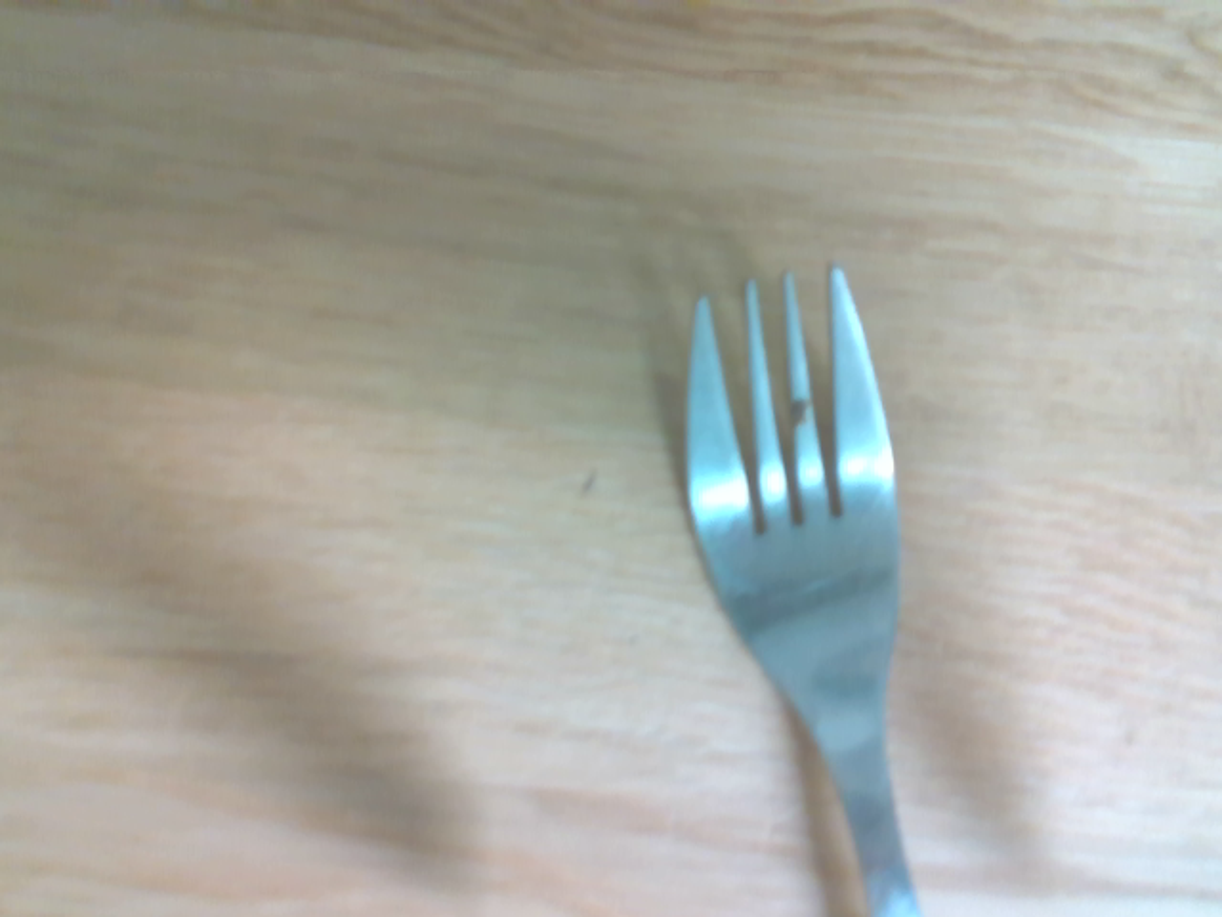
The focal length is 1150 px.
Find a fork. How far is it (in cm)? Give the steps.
Pixel: (808, 577)
Edges: (724, 606), (898, 590)
Span in pixels = sqrt((898 - 724)**2 + (606 - 590)**2) = 175 px
Actual span ~ 2.4 cm
Depth = focal length * actual span / span in pixels = 1150 * 2.4 / 175 = 15.8 cm
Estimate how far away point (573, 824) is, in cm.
16.1
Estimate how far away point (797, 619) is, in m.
0.161
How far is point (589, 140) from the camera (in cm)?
16.2
